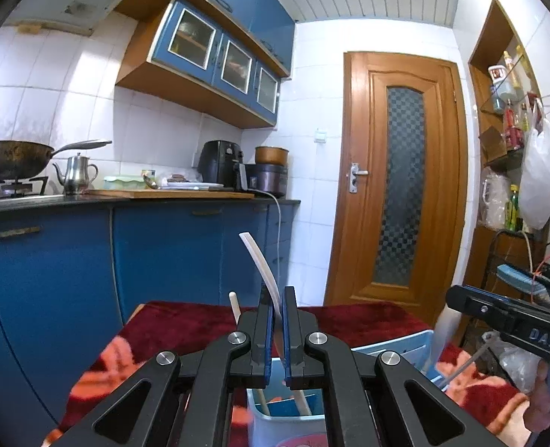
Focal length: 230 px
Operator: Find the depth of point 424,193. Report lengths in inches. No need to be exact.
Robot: 47
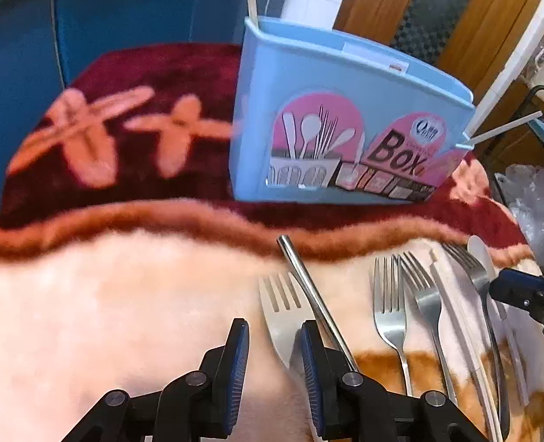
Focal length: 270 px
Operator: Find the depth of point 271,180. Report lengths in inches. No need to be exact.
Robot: 7
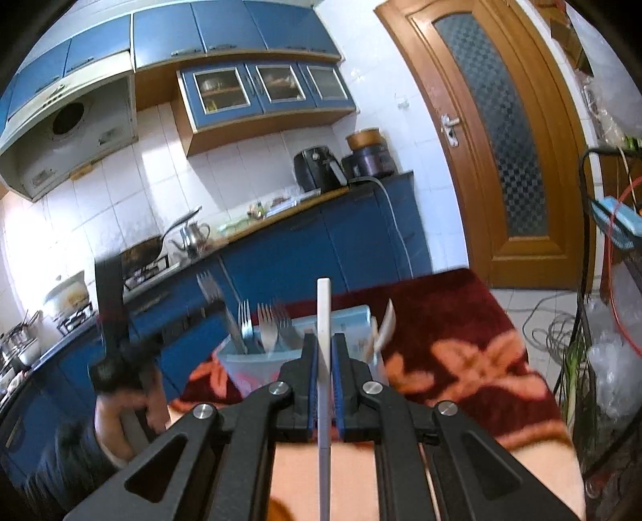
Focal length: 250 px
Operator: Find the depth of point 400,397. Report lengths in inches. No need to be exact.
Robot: 3
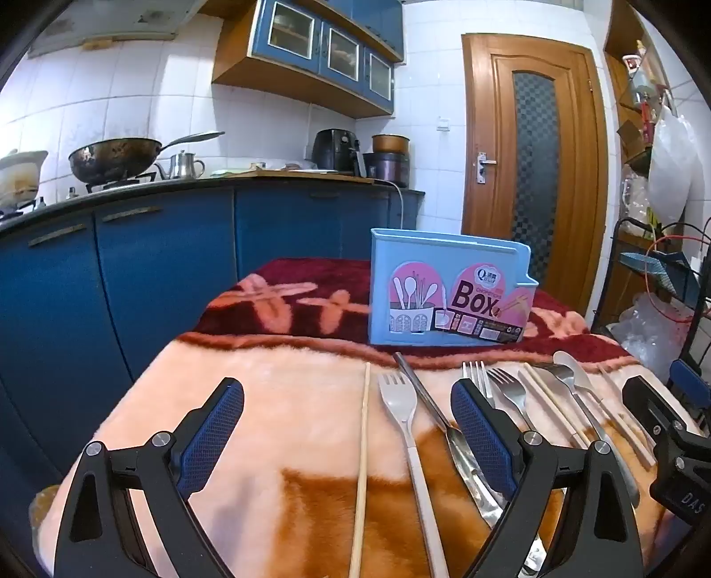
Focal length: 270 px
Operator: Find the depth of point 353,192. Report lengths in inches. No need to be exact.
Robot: 41
